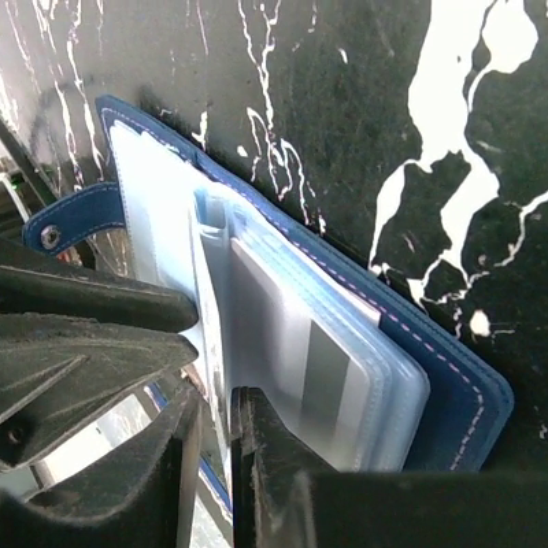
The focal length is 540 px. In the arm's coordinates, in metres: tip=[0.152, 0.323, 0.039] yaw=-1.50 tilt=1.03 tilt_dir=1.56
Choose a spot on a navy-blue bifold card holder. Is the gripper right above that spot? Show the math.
Navy-blue bifold card holder: at (437, 404)
Going straight down, the gripper lands at: (257, 374)
Gap right in the picture ~ 0.050 m
Gap up in the picture ~ 0.039 m, after correcting for the viewing angle (in raw pixels, the point is below the landing spot)
Picture right, in the arm's axes = (cos(yaw), sin(yaw)) = (cos(-1.50), sin(-1.50)) = (0.071, -0.997)
Picture up, in the arm's axes = (-sin(yaw), cos(yaw)) = (0.997, 0.071)
Move = gap right * picture right + gap up * picture up = 0.050 * (0.071, -0.997) + 0.039 * (0.997, 0.071) = (0.042, -0.047) m
New position = tip + move = (0.152, 0.323) + (0.042, -0.047) = (0.194, 0.276) m
Distance to move = sqrt(0.042**2 + (-0.047)**2) = 0.063 m
Lined up (within 0.02 m)? 0.063 >= 0.02, so no
